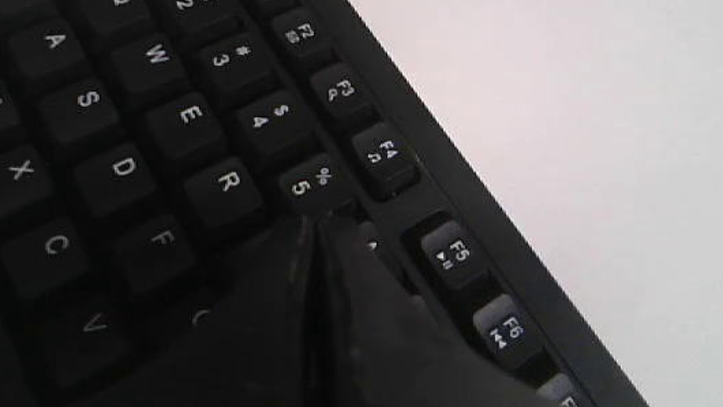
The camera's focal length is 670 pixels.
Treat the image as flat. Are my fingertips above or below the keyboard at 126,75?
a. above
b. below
b
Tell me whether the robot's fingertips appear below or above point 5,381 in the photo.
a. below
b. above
b
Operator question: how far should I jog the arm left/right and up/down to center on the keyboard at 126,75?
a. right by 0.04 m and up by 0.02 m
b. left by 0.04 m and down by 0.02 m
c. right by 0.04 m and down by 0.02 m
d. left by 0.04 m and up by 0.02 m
d
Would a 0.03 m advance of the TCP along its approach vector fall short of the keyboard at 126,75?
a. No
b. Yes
b
